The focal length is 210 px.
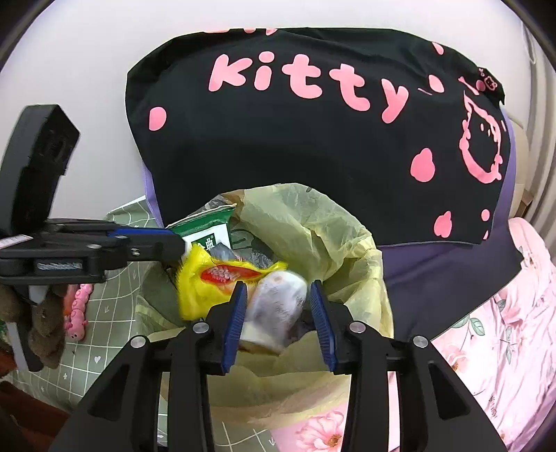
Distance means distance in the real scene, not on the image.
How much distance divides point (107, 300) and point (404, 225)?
1.904 ft

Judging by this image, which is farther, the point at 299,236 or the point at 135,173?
the point at 135,173

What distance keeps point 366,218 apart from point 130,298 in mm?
418

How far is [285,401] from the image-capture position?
3.50 inches

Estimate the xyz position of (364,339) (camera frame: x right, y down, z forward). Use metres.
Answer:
(0.033, 0.040, 0.070)

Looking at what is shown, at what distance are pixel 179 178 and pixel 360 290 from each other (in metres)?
0.255

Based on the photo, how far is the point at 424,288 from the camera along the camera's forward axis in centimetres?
40.6

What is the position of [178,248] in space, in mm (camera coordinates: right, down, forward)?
(-75, 11, 152)

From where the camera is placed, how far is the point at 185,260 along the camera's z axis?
0.165m

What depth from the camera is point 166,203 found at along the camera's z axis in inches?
11.34

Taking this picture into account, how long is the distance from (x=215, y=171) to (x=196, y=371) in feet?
0.772

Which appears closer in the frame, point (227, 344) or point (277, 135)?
point (227, 344)

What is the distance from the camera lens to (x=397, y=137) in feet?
0.855

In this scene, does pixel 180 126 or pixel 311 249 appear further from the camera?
pixel 180 126

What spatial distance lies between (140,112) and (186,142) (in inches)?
4.17

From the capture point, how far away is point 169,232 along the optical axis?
16.2 centimetres

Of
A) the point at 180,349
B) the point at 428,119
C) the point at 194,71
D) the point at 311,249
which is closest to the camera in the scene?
the point at 180,349

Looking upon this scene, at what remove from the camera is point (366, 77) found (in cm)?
21.8

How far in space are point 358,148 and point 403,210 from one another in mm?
161

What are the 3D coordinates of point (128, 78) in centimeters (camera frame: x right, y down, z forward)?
(-22.8, -23.7, 20.3)

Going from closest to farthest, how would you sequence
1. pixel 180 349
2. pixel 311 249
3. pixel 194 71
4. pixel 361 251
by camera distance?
pixel 180 349 → pixel 361 251 → pixel 311 249 → pixel 194 71

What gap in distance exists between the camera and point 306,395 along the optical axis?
0.302 feet

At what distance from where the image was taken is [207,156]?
245 millimetres
